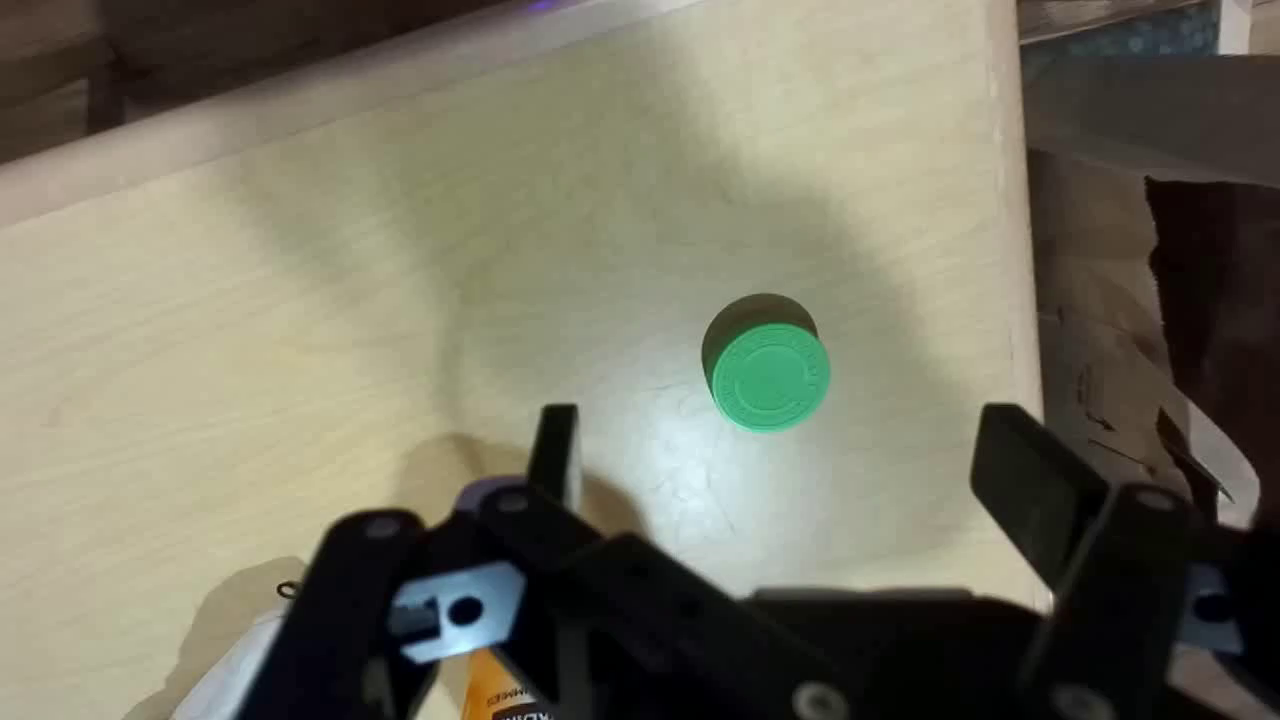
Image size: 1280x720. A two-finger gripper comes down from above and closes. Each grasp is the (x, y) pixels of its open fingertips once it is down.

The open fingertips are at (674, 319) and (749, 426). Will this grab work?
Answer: No

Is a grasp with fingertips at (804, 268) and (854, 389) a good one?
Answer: No

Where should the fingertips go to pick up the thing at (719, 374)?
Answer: [[700, 408], [831, 329]]

